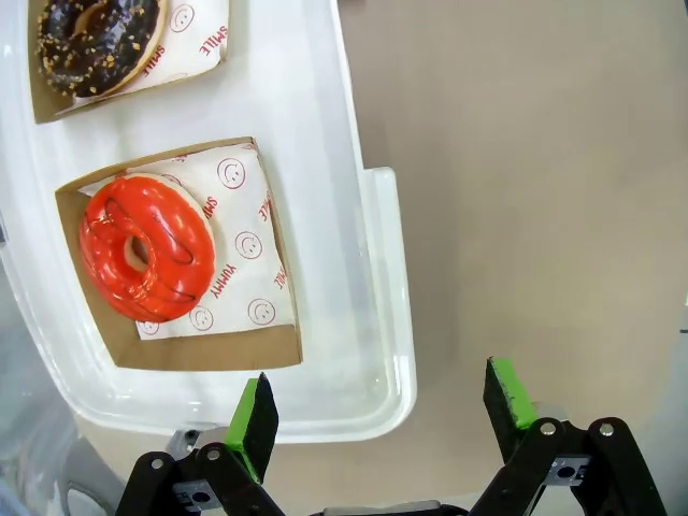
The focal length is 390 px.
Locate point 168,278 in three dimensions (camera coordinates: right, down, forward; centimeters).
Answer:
(-9.8, 0.9, 20.4)

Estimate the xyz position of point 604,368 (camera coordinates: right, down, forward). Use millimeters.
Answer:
(214, 86, 260)

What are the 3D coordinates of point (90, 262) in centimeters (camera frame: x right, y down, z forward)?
(-15.2, 0.0, 20.1)

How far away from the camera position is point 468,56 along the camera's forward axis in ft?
0.62

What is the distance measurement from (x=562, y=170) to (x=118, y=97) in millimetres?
266

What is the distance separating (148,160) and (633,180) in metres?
0.30

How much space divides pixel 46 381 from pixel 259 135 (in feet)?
1.01

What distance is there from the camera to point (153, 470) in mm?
86

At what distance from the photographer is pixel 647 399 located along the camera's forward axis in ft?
0.89

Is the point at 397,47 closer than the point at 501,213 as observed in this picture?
Yes

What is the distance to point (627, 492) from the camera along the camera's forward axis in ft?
0.20

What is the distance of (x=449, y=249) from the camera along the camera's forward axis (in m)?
0.23

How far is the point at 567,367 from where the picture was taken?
0.26 m

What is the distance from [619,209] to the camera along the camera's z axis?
0.702 feet

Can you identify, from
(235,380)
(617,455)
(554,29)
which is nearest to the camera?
(617,455)

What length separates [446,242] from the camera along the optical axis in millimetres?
230

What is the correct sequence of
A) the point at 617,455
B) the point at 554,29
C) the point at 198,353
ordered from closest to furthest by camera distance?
the point at 617,455 → the point at 554,29 → the point at 198,353

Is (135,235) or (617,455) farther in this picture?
(135,235)

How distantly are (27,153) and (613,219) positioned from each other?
1.392 feet

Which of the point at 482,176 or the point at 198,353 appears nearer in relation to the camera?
the point at 482,176

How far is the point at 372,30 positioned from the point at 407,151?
0.236 feet

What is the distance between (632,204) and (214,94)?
277 mm

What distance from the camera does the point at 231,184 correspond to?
0.21 metres
